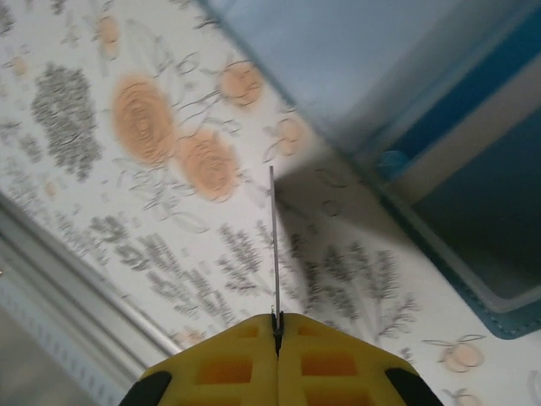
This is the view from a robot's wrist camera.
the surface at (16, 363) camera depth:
13.3 in
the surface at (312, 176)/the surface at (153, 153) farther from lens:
The surface at (153, 153)
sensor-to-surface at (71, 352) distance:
10.7 in
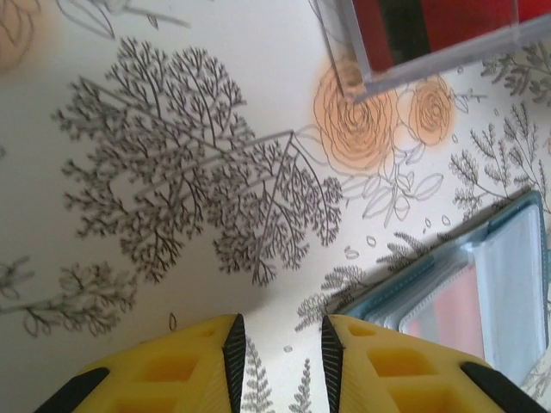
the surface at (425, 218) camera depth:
5.6 in
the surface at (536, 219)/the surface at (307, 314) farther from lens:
The surface at (536, 219)
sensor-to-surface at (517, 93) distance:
6.9 in
